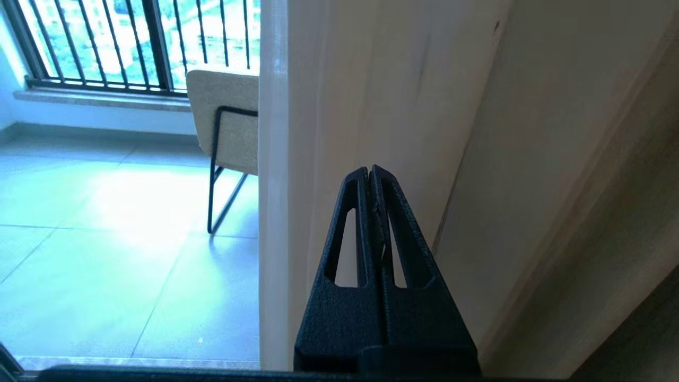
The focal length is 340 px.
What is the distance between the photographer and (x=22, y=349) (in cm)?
112.9

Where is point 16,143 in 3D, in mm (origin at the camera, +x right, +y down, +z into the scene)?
(-1973, -312, 2051)

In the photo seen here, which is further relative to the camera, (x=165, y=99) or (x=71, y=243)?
(x=165, y=99)

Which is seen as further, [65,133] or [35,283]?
[65,133]

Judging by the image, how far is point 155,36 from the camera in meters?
2.002

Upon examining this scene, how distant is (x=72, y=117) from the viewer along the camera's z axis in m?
2.153

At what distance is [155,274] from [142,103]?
123.4 centimetres

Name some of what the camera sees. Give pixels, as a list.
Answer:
- sheer white pleated curtains (371, 96)

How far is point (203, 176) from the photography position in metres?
2.020

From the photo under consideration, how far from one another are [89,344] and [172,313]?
264mm

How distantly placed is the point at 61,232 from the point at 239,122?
1037 mm

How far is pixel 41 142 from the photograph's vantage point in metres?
2.085

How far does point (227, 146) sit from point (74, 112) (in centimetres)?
148.4

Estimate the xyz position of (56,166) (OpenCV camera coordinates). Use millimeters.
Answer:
(-1623, -159, 1924)

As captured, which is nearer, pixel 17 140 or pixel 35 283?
pixel 35 283

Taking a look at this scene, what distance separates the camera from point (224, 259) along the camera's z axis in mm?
1536

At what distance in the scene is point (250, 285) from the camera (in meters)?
1.433

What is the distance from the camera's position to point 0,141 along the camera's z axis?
6.691ft
